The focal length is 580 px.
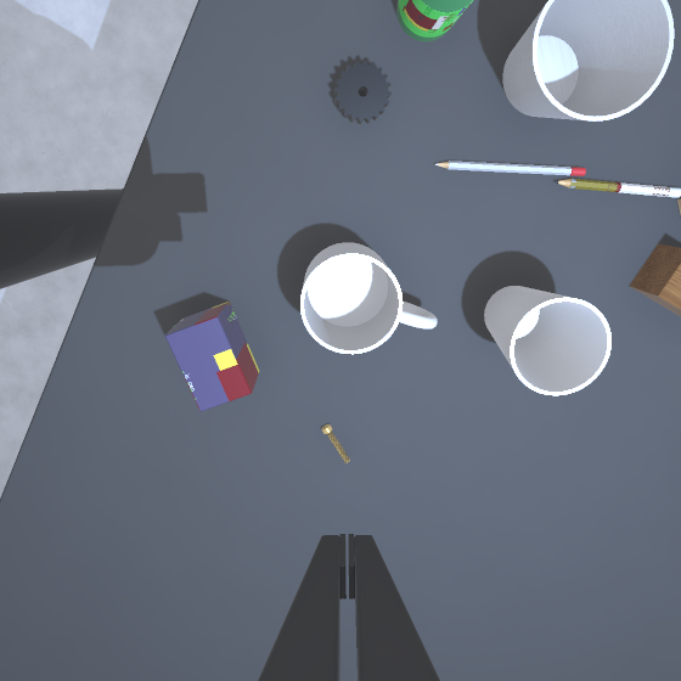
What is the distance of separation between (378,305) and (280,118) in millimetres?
178

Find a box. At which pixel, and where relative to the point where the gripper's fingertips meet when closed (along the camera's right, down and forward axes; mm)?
[213, 356], offset (-104, -52, 286)

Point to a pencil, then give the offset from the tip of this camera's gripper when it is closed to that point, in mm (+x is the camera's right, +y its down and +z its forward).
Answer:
(513,168), offset (143, -209, 305)

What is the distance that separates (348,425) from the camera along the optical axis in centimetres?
55.1

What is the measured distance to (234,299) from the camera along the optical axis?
51.6 centimetres

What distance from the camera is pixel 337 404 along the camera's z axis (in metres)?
0.545

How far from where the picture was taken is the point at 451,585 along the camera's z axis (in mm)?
601

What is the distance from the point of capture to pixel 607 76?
43.1 cm

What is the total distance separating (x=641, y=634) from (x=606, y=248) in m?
0.423

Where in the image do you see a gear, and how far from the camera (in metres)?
(367,84), 0.452 metres

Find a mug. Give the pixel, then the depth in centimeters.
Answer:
[355, 300], 51.5 centimeters

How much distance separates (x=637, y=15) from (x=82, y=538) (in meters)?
0.643

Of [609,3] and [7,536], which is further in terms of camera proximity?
[7,536]

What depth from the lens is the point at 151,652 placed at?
24.16 inches

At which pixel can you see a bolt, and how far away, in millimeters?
(336, 442), 547 millimeters

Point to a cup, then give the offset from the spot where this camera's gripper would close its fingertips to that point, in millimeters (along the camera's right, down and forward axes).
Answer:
(549, 338), offset (177, -67, 316)

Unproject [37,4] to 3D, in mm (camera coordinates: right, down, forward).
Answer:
(-535, -593, 1021)

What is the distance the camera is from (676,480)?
576 millimetres

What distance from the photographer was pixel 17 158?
1088 mm

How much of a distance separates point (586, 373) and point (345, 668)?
422 millimetres

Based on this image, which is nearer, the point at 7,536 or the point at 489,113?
the point at 489,113

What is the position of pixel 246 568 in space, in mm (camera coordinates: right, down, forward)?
(-96, 232, 589)
